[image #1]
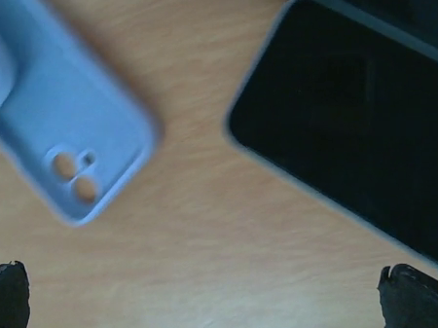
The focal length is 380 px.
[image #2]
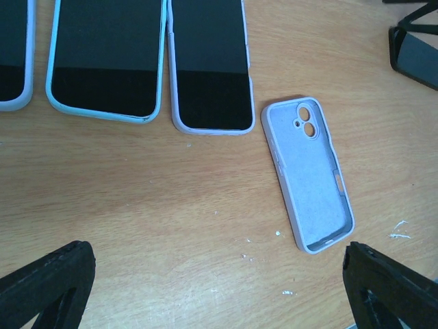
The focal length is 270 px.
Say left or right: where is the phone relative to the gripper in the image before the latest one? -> right
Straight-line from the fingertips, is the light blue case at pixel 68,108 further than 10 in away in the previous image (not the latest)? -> no
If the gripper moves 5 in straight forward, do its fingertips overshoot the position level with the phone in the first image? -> yes
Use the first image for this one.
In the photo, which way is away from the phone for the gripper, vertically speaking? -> down
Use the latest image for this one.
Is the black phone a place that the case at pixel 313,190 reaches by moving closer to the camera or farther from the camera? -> closer
